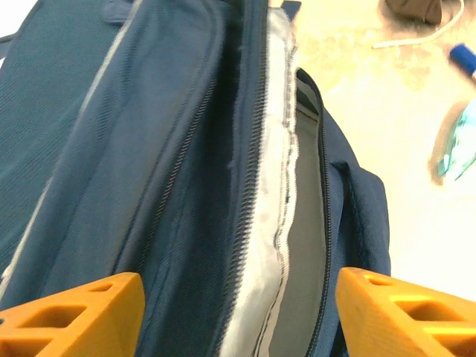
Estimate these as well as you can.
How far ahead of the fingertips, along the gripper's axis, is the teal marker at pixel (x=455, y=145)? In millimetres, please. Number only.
163

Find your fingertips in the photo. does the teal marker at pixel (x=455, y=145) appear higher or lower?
higher

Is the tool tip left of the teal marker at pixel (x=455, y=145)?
yes

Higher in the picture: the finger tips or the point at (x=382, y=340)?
the finger tips

